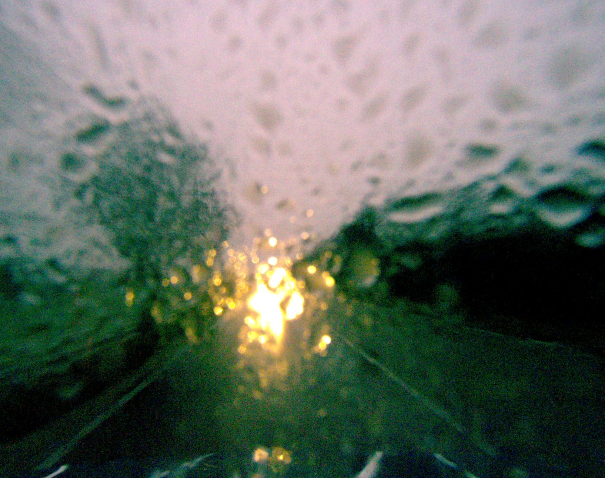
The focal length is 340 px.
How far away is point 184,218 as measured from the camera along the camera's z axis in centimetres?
1949

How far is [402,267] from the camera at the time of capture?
27746 millimetres

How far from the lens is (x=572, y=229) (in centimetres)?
1332

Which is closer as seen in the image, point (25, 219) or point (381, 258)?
point (25, 219)

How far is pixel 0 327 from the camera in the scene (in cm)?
2686

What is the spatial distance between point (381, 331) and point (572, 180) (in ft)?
51.8

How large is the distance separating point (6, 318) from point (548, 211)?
5240 cm

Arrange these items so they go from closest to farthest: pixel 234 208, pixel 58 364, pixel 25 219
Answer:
pixel 25 219, pixel 58 364, pixel 234 208

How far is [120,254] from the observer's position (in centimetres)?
1571

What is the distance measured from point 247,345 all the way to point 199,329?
13.5 feet

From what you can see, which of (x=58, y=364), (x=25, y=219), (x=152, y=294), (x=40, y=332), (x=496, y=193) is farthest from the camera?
(x=40, y=332)

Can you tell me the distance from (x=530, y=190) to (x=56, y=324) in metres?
38.2

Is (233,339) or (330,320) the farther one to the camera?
(330,320)

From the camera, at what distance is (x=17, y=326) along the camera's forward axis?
1098 inches

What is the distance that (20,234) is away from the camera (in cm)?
683

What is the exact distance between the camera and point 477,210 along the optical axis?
19842mm

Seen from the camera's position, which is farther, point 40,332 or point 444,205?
point 40,332

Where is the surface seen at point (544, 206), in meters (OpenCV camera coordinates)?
(12.79, -1.57, 20.06)

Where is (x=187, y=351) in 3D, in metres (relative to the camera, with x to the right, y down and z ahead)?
(-2.81, 2.72, 7.63)

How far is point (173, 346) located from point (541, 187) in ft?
67.7

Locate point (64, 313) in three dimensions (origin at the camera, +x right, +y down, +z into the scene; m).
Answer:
(-32.74, 9.99, 41.90)

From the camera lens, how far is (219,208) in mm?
35195

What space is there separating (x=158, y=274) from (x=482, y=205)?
18933 millimetres
